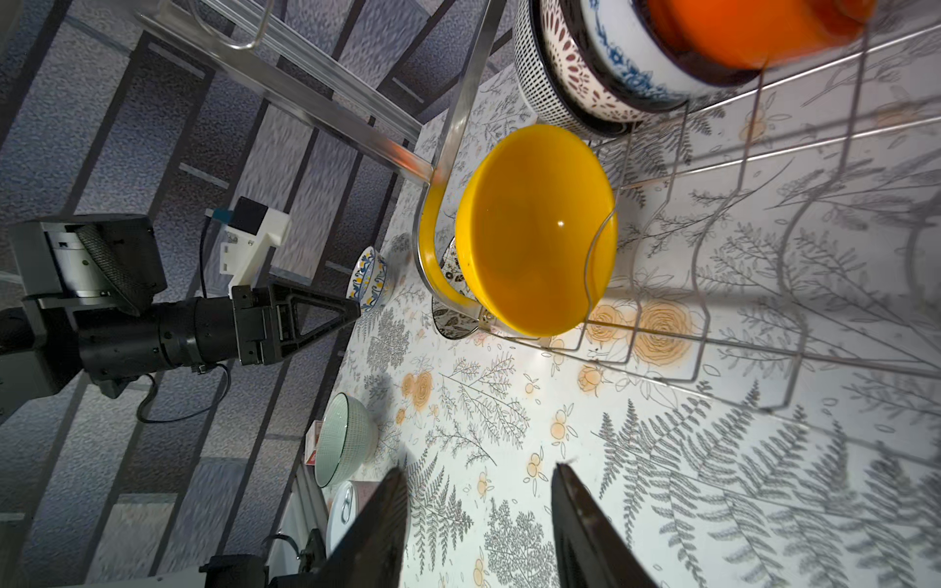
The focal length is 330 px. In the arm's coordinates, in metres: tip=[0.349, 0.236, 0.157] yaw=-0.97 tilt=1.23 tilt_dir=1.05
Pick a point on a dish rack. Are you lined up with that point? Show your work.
Dish rack: at (782, 350)
Where the gripper would land if lowered straight down: (691, 498)
Offset right in the image ≈ 0.062 m
Offset up in the image ≈ 0.058 m
Image right, in the arm's axes = (cos(yaw), sin(yaw)) = (cos(-0.97), sin(-0.97)) = (0.565, -0.825)
Image up, in the arm's axes = (-sin(yaw), cos(yaw)) = (0.825, 0.565)
Move = offset right × image right + offset up × image up = 0.062 × (0.565, -0.825) + 0.058 × (0.825, 0.565) = (0.083, -0.018) m
Goal = tip + move = (0.349, 0.236) + (0.083, -0.018) = (0.432, 0.218) m
Distance to move = √(0.083² + (-0.018)²) = 0.085 m
Lined up (within 0.02 m)? 0.085 ≥ 0.02, so no
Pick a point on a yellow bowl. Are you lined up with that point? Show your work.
Yellow bowl: at (537, 203)
Where the gripper would land if lowered straight down: (691, 498)
Offset right in the image ≈ -0.005 m
Offset up in the image ≈ 0.144 m
Image right, in the arm's axes = (cos(yaw), sin(yaw)) = (cos(-0.97), sin(-0.97)) = (0.565, -0.825)
Image up, in the arm's axes = (-sin(yaw), cos(yaw)) = (0.825, 0.565)
Move = offset right × image right + offset up × image up = -0.005 × (0.565, -0.825) + 0.144 × (0.825, 0.565) = (0.116, 0.085) m
Goal = tip + move = (0.349, 0.236) + (0.116, 0.085) = (0.465, 0.321) m
Distance to move = √(0.116² + 0.085²) = 0.144 m
Lined up (within 0.02 m)? 0.144 ≥ 0.02, so no
